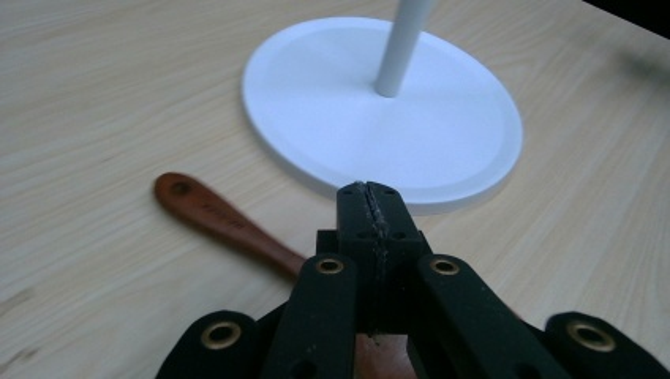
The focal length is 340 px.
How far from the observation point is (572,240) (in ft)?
0.70

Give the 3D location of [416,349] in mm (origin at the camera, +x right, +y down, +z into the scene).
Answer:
(18, 35, 73)

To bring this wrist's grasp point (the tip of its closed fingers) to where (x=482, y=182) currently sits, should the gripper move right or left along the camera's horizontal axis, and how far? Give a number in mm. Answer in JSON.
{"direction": "right", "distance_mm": 84}

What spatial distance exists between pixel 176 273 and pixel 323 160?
0.333ft

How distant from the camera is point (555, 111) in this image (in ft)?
0.96

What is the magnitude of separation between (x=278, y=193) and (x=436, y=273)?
5.68 inches

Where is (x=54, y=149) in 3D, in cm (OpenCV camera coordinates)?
(-16.3, -2.3, 19.8)

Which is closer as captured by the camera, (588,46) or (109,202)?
(109,202)

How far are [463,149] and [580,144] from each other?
4.57 inches

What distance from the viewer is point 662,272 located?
208 mm

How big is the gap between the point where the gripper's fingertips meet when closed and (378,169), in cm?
10.3

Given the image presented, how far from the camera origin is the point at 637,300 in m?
0.19

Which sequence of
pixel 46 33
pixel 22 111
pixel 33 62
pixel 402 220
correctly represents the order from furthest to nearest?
1. pixel 46 33
2. pixel 33 62
3. pixel 22 111
4. pixel 402 220

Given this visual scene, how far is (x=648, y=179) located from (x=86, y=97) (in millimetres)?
410

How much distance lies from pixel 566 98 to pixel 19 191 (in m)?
0.41

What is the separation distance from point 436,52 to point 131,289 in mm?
290

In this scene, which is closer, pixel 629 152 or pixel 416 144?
pixel 416 144

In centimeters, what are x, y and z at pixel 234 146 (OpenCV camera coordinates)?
(-6.3, -2.7, 21.9)

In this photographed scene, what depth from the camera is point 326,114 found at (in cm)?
23.5

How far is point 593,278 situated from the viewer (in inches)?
7.78

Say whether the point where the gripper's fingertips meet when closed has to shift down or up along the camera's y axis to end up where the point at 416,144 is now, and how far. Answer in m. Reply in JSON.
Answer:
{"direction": "up", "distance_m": 0.036}

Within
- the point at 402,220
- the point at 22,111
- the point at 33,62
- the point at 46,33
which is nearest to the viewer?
the point at 402,220

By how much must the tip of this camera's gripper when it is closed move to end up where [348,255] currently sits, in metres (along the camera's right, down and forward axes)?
(-0.007, 0.009, -0.034)

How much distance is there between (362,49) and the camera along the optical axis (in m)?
0.30

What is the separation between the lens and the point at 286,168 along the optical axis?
0.21m

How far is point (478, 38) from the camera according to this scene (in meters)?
0.36

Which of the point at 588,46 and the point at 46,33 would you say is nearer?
the point at 46,33
